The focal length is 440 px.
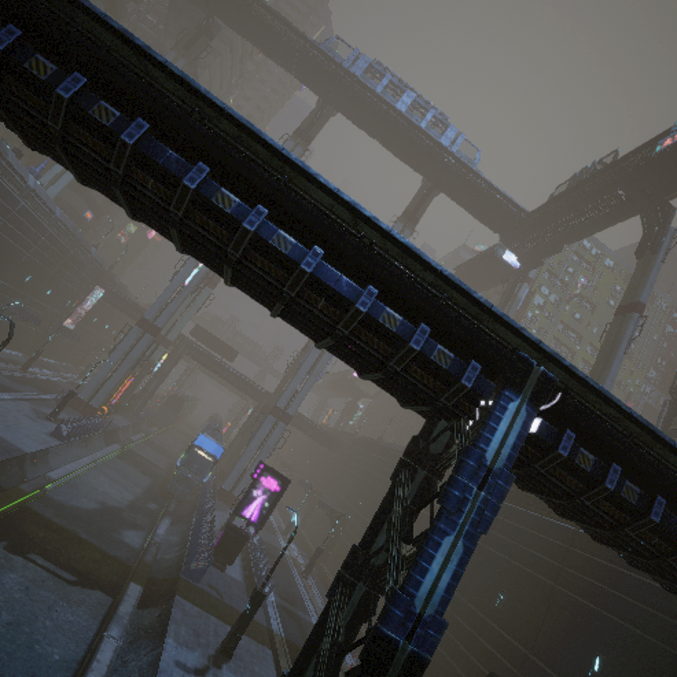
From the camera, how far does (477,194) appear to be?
48.4m

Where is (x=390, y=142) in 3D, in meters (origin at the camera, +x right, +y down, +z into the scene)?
(5.94, -22.36, 48.81)

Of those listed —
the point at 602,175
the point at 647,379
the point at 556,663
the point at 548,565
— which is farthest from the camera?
the point at 647,379

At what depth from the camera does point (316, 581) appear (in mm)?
36767

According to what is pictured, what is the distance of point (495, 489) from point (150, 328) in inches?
1566

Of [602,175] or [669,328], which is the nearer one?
[602,175]

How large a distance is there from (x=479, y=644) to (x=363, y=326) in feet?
72.8

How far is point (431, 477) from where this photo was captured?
11.4 meters

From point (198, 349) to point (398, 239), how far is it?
2206 inches

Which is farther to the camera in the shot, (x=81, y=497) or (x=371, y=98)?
(x=371, y=98)

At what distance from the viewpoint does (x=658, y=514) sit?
9.77 metres

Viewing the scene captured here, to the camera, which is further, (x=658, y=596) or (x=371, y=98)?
(x=371, y=98)

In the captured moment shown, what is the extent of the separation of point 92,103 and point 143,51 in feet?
4.40

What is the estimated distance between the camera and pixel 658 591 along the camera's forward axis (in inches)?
681

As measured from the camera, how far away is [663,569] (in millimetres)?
11092

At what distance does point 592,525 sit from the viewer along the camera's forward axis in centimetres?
1087

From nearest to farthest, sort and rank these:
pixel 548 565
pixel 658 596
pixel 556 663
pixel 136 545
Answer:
1. pixel 658 596
2. pixel 556 663
3. pixel 548 565
4. pixel 136 545

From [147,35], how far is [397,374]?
233 feet

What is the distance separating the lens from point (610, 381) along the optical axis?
32424 millimetres

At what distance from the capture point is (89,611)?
16890 millimetres

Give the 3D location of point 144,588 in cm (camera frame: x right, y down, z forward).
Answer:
(-889, 1143, 2081)

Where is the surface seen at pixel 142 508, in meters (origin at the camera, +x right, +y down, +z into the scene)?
(-13.48, 11.62, 30.86)

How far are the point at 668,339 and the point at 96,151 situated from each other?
8838 cm
